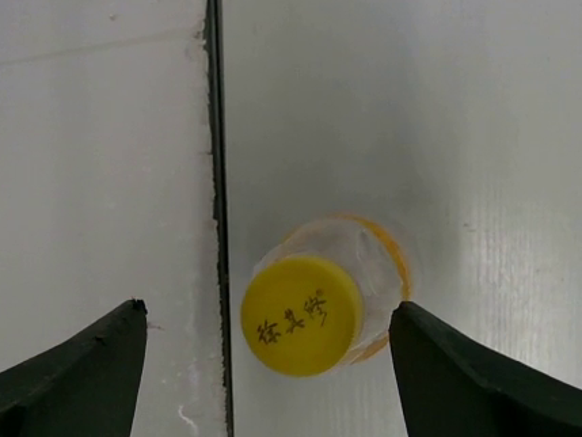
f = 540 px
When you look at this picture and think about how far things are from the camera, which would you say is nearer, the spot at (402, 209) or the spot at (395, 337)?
The spot at (395, 337).
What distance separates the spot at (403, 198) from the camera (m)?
0.273 m.
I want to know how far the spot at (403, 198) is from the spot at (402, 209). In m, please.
0.006 m.
